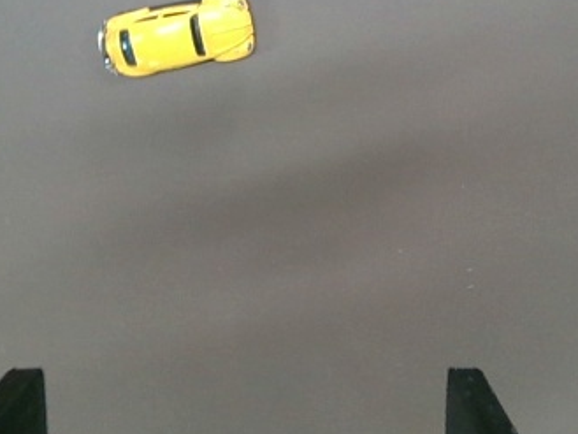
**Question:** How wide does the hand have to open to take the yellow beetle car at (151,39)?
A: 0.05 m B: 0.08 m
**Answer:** A

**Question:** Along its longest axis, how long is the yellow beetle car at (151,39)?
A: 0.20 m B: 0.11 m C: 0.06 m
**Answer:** B

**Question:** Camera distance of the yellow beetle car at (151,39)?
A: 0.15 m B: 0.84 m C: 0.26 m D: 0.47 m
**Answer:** D

